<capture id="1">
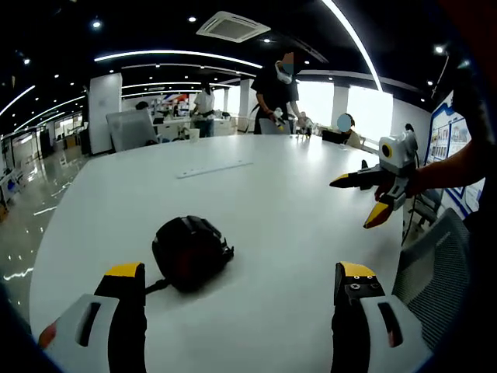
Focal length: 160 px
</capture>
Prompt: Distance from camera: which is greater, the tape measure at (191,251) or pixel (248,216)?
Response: pixel (248,216)

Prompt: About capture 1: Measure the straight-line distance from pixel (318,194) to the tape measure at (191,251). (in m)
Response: 0.412

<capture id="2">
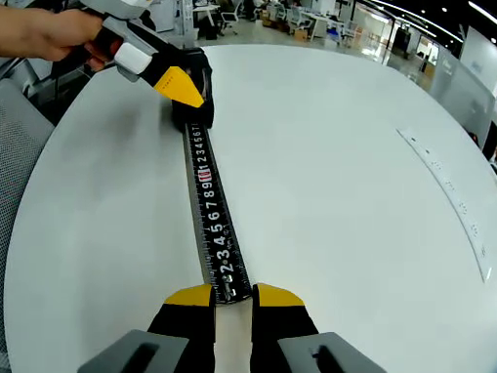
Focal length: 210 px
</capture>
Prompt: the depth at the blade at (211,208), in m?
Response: 0.149

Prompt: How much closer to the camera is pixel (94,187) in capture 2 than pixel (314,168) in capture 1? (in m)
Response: 0.522

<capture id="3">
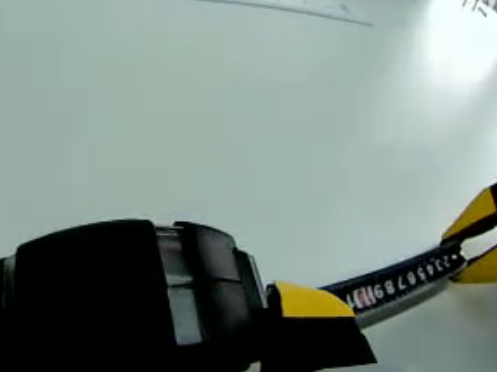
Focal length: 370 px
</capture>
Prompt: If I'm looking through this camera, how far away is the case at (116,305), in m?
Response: 0.072

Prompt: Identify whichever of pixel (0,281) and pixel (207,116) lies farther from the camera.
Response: pixel (207,116)

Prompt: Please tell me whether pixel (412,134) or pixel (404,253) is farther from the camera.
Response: pixel (412,134)

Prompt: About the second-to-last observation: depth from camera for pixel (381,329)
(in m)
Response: 0.109

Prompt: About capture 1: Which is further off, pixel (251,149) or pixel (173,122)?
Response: pixel (173,122)

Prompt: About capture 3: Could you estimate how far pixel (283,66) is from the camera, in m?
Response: 0.329

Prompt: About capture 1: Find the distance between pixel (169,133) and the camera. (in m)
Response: 2.996

